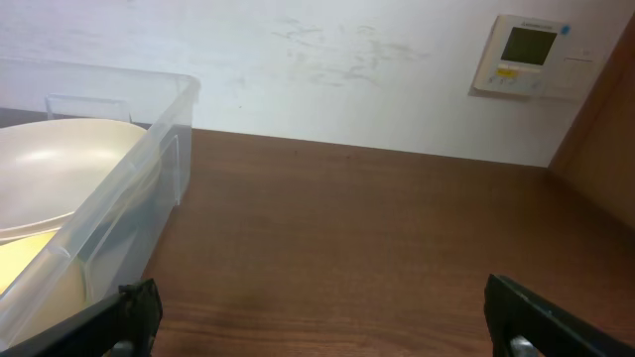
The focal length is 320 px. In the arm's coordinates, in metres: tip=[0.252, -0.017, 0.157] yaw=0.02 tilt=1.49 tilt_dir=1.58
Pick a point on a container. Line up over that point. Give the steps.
Container: at (71, 90)
Spot straight below the gripper: below the picture
Error right in the picture ≈ -0.296 m
Error up in the picture ≈ 0.325 m
Picture right, in the arm's axes = (cos(yaw), sin(yaw)) = (cos(0.02), sin(0.02)) = (1.000, 0.020)
Picture up, in the arm's axes = (-sin(yaw), cos(yaw)) = (-0.020, 1.000)
Move = error right * picture right + error up * picture up = -0.296 * (1.000, 0.020) + 0.325 * (-0.020, 1.000) = (-0.302, 0.319) m
Goal = tip + move = (0.252, -0.017) + (-0.302, 0.319) = (-0.050, 0.302) m
Length of the move = sqrt((-0.302)^2 + 0.319^2) = 0.439 m
Lined up before the move (within 0.02 m)? 0.439 >= 0.02, so no
